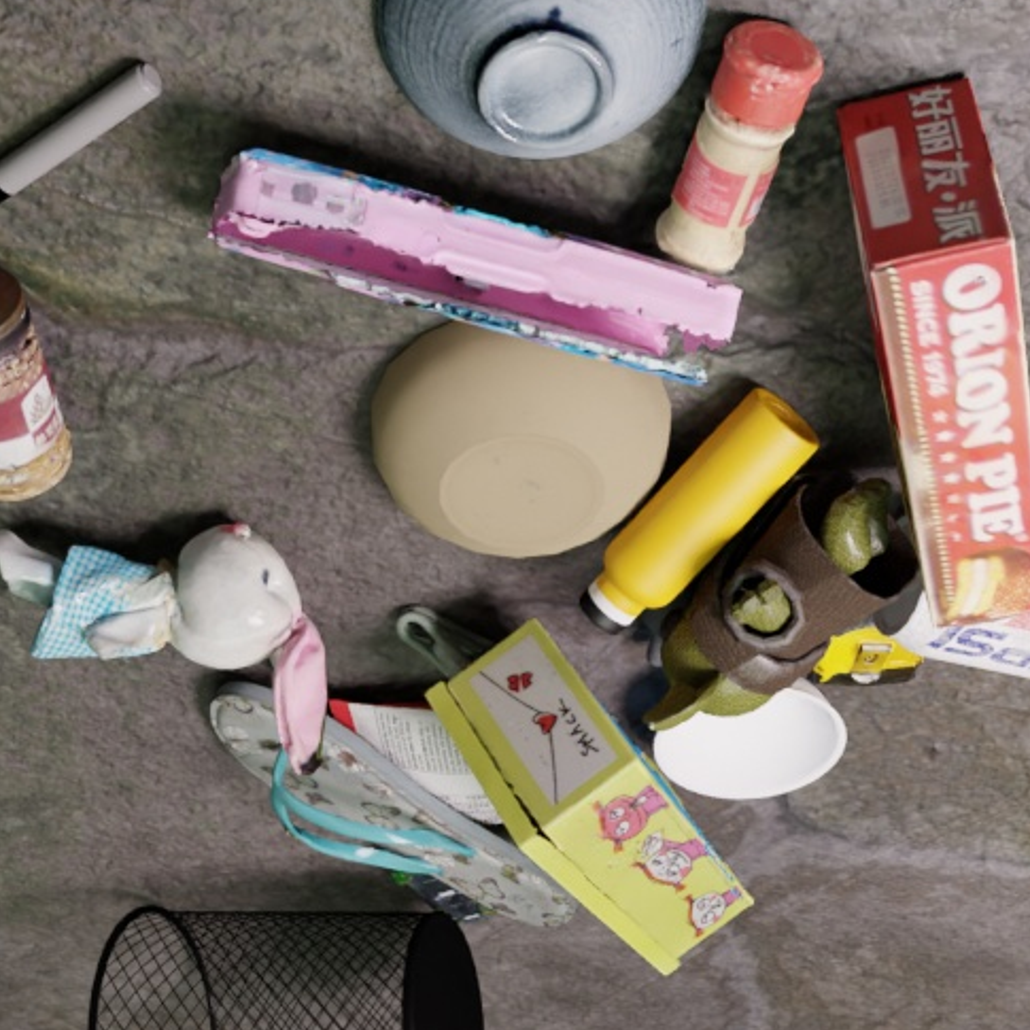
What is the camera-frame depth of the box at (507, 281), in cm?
86.3
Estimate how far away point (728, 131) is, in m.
0.811
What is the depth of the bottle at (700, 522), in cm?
98.3
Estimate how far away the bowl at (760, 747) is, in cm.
114.1
